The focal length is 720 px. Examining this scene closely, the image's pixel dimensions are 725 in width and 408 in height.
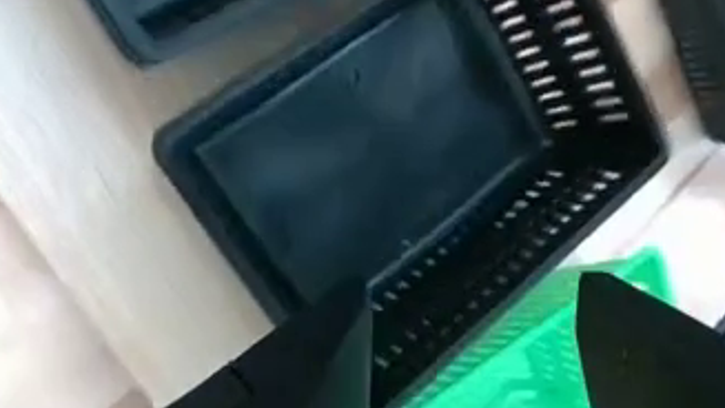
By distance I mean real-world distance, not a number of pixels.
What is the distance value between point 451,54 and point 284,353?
24.4cm

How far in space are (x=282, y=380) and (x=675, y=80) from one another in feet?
1.535

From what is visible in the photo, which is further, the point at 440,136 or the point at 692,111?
the point at 692,111

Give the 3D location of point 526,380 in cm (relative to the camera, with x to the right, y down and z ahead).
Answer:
(8.2, 8.8, 35.6)

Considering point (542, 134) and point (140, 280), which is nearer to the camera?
point (140, 280)

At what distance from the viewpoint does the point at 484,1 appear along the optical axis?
11.43 inches

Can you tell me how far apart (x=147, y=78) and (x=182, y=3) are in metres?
0.033

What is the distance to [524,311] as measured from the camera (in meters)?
0.289

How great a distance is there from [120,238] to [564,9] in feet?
0.599

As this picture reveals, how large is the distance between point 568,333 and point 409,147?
0.433 ft

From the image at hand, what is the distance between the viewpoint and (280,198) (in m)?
0.278

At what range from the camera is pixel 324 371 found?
73mm

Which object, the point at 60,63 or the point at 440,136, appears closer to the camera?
the point at 60,63

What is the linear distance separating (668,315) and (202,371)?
215mm

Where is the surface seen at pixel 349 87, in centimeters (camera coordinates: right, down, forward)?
(-0.5, -4.7, 29.0)

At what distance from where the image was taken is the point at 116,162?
256 millimetres

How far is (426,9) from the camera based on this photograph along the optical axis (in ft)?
0.978

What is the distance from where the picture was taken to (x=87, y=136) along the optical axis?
0.252 m

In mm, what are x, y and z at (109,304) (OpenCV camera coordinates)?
(-87, 35, 256)

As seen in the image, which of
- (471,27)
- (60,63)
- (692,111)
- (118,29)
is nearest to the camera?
(118,29)

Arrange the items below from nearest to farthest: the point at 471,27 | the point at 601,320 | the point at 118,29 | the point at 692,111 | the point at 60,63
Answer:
the point at 601,320 → the point at 118,29 → the point at 60,63 → the point at 471,27 → the point at 692,111

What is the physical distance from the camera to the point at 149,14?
240mm

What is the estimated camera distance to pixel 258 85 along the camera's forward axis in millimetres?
227
